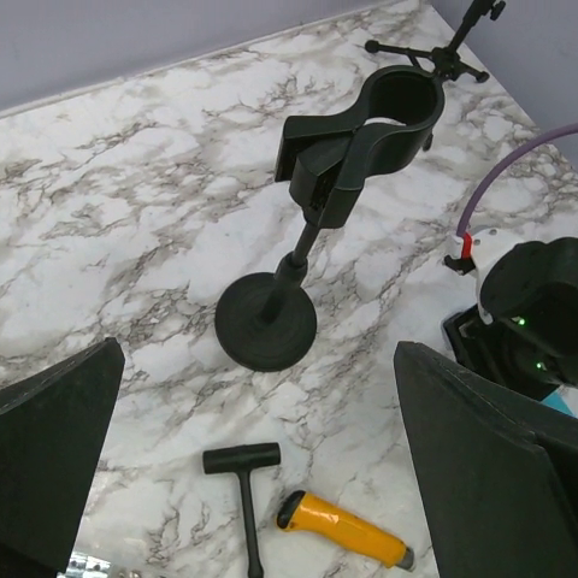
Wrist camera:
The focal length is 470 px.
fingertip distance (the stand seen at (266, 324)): 34.7 centimeters
